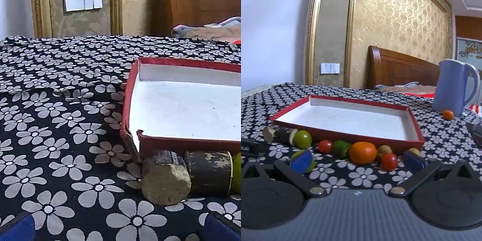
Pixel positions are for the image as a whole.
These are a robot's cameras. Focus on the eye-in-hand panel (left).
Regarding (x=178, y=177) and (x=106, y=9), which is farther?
(x=106, y=9)

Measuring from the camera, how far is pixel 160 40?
66.5 cm

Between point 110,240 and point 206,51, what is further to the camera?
point 206,51

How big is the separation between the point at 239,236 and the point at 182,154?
4.64 inches

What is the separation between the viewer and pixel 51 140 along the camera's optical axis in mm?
263

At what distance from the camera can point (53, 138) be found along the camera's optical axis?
0.868ft

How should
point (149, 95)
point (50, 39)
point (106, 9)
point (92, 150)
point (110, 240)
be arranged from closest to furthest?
point (110, 240) < point (92, 150) < point (149, 95) < point (50, 39) < point (106, 9)

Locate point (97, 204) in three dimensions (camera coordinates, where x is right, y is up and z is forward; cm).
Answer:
(-1.6, -5.8, 17.9)

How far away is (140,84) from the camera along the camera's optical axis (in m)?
0.368

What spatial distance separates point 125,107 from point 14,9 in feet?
3.009

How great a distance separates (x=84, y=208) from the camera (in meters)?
0.176

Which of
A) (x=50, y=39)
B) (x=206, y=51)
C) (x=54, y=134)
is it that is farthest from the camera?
(x=50, y=39)

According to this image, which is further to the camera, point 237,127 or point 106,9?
point 106,9

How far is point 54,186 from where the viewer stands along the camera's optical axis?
196 millimetres

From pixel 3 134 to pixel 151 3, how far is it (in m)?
1.229

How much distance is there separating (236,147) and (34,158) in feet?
0.589

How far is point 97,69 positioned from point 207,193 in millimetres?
308

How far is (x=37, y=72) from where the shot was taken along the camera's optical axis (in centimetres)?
46.0

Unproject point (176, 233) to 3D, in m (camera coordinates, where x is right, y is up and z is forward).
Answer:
(0.036, -0.071, 0.154)

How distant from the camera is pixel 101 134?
0.876ft

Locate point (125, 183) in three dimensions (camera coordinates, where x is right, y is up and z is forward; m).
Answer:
(0.004, -0.049, 0.203)

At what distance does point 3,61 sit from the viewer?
539mm

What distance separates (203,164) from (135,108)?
133mm
